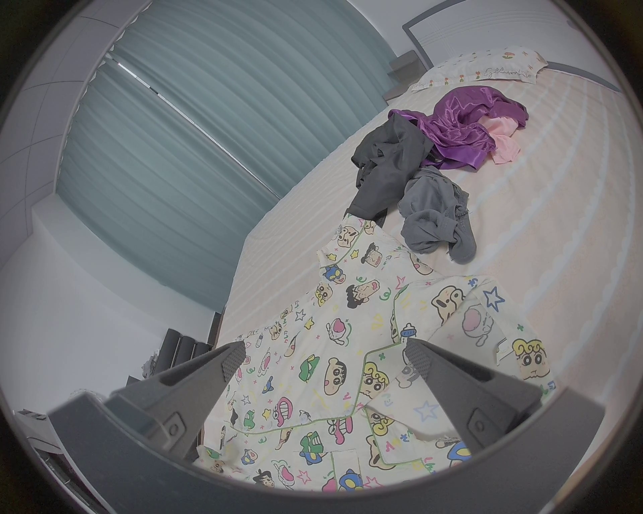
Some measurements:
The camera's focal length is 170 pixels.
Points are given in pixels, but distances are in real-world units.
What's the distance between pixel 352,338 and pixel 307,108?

Approx. 150.5 centimetres

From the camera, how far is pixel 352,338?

Approx. 23.8 centimetres

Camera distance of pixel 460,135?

Approx. 23.2 centimetres

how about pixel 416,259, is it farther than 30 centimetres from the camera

No

